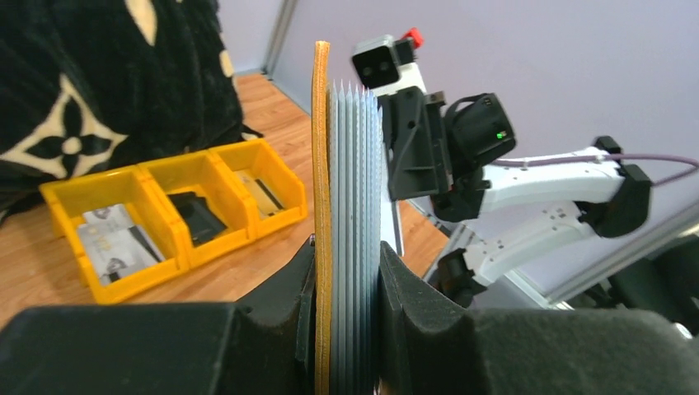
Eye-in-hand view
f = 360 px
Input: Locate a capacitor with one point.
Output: Not in frame.
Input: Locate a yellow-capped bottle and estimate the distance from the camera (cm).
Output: Not in view.
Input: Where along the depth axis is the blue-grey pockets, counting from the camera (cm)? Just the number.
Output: 9.7
